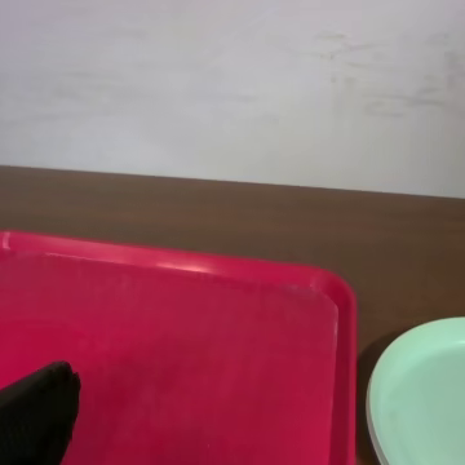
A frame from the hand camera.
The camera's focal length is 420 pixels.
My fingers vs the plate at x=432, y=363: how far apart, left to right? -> Right: 114 millimeters.
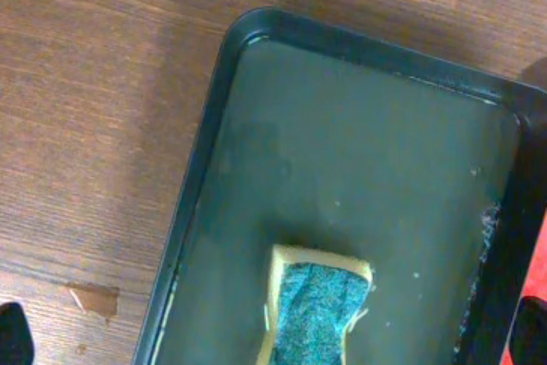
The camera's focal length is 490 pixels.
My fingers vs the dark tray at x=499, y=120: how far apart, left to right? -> Right: 135 millimeters.
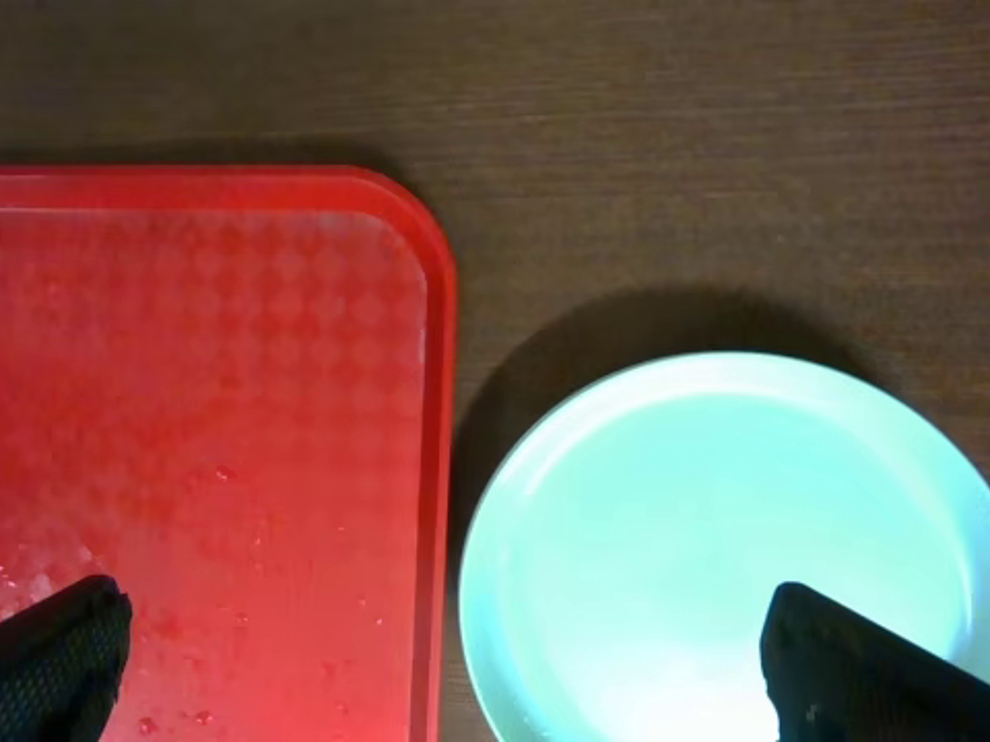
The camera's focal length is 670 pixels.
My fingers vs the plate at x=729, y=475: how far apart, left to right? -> Right: 106 millimeters.
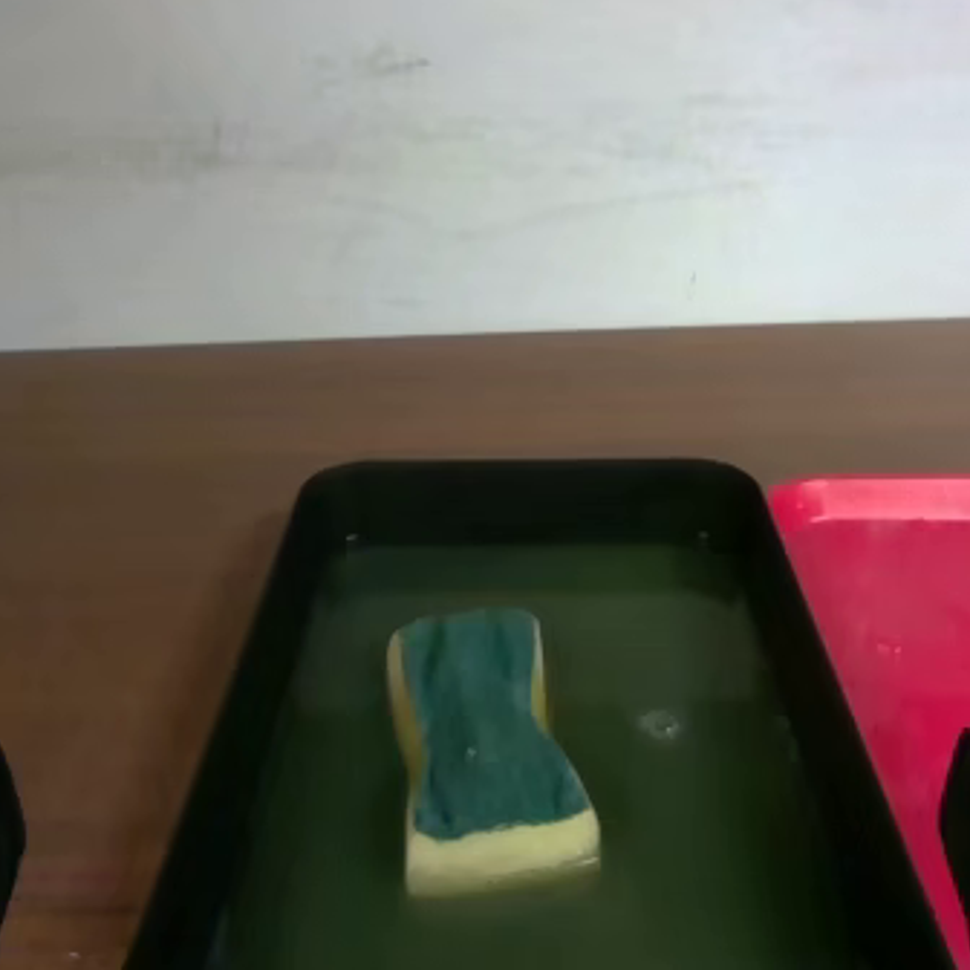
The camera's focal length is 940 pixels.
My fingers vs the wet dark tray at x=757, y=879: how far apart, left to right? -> Right: 78 millimeters.
